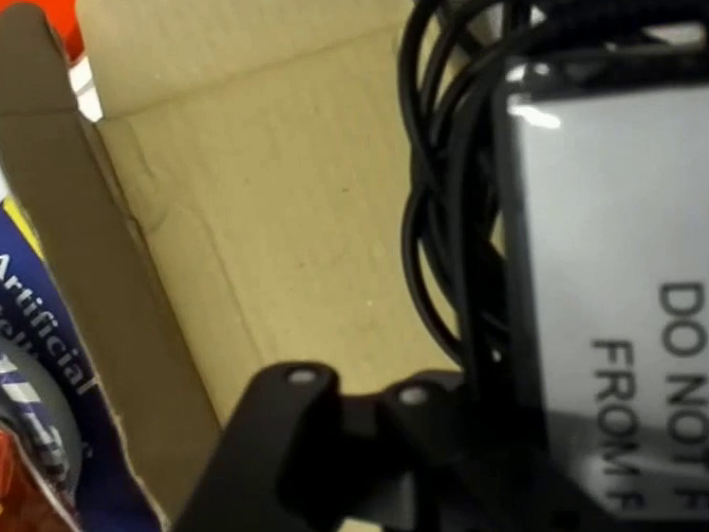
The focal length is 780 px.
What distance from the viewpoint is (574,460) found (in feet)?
0.380

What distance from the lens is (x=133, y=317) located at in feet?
0.895

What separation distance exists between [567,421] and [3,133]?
0.659 ft

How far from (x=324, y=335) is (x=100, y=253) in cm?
7.7

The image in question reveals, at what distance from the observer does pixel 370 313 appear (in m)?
0.279

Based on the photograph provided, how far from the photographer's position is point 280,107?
267mm

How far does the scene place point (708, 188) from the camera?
98 mm

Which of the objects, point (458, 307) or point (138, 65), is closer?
point (458, 307)

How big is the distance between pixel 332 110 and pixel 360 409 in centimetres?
15.9

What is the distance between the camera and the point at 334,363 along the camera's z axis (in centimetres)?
28.1

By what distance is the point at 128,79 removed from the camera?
0.882 feet

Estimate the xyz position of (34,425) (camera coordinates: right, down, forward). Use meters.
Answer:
(-0.140, 0.071, 0.376)

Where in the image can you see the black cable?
[461,154]

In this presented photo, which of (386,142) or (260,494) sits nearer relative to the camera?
(260,494)

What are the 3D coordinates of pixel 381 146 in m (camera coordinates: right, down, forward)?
(0.010, -0.041, 0.268)

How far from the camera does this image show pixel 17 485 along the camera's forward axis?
362 millimetres

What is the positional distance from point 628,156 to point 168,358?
0.211 metres

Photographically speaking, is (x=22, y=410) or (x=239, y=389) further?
(x=22, y=410)
